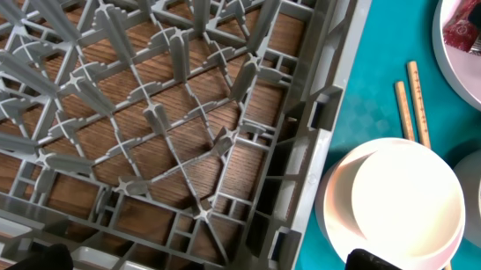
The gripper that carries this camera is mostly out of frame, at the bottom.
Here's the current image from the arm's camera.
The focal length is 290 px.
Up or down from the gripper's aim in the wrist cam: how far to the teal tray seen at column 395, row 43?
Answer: 5.1 centimeters up.
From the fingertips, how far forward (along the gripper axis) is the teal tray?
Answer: 24.3 centimeters along the approach axis.
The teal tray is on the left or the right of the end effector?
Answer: That's right.
